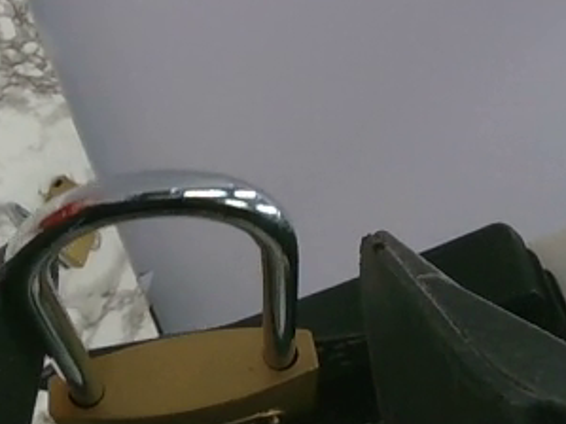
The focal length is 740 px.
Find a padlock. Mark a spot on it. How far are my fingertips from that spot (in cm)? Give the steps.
Where the fingertips would meet: at (206, 244), depth ≈ 14.9 cm
Padlock: at (201, 379), depth ≈ 15.5 cm
Ahead = object depth - fingertip depth = 15.5 - 14.9 = 0.6 cm
Right of the fingertips ≈ -0.1 cm
Down from the fingertips ≈ 2.9 cm
Total distance = √(ahead² + right² + down²) = √(0.6² + (-0.1)² + 2.9²) = 3.0 cm
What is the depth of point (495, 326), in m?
0.093
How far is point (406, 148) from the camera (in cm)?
67.6
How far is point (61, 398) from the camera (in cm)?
15.5
